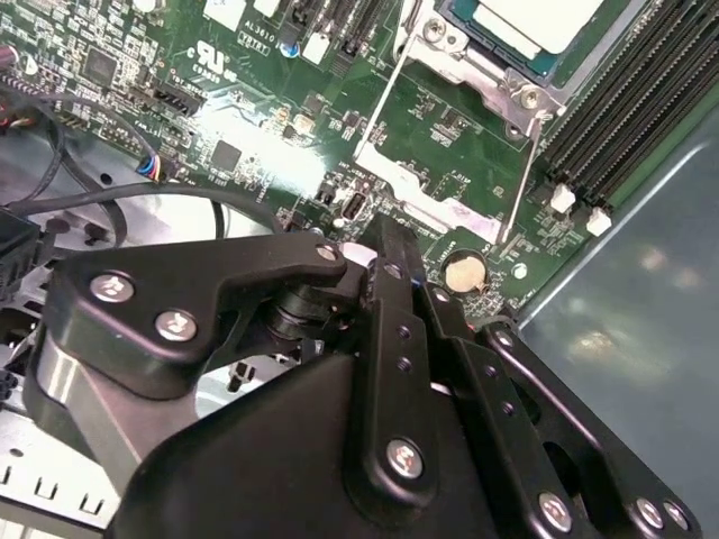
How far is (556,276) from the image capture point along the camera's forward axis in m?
0.222

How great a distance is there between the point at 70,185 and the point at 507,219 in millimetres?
210

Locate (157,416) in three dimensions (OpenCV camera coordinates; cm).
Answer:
(-3.0, 2.2, 6.6)

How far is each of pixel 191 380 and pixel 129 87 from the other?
16.2 centimetres

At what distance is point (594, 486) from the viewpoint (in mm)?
88

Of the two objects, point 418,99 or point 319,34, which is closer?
point 319,34

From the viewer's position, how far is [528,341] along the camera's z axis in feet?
0.731

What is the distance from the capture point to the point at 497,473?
0.237 feet

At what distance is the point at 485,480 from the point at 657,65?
179mm

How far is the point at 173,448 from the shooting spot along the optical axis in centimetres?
5.6

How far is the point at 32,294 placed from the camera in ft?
0.633

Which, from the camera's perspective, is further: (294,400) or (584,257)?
(584,257)

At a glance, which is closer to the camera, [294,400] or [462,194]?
[294,400]

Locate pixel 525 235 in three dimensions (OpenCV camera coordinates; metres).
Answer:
(0.080, -0.015, 0.213)

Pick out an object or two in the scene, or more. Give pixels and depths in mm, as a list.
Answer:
- square silver-topped cpu (527,17): 161 mm

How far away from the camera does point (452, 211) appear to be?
0.208m

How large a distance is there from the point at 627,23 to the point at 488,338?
0.459 ft

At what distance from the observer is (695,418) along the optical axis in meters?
0.247
